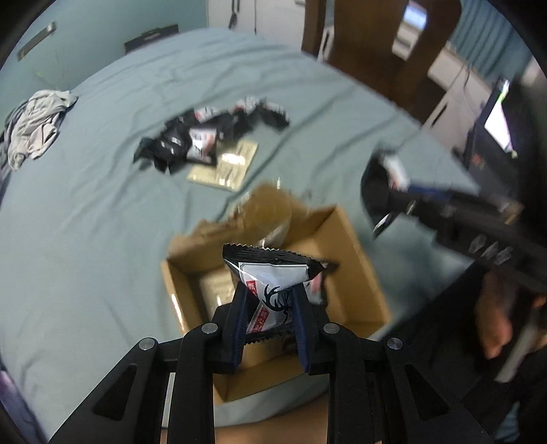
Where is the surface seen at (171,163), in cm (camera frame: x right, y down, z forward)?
(-14.1, -9.8, 26.3)

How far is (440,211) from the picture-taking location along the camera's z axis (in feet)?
0.269

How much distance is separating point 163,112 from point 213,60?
0.250 meters

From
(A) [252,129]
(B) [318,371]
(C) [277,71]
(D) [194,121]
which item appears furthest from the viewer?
(C) [277,71]

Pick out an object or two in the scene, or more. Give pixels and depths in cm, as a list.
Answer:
- deer-print snack packet [274, 277]: 11.1 cm
- open cardboard box [356, 273]: 19.7 cm

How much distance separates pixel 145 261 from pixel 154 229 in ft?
0.139

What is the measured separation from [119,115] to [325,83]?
1.555 feet

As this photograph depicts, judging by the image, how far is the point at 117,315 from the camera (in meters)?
0.192

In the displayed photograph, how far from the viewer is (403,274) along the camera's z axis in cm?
25.4

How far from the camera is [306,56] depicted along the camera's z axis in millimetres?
468

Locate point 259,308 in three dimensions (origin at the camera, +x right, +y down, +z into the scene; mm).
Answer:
(-7, 42, 112)

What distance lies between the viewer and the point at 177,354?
66 mm

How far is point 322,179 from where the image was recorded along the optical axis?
0.293m

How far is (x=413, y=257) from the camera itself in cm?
26.6

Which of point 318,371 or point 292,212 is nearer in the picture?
point 318,371

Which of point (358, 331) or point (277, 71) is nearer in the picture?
point (358, 331)

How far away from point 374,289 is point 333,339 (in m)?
0.131

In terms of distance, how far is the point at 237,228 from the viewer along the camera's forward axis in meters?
0.170
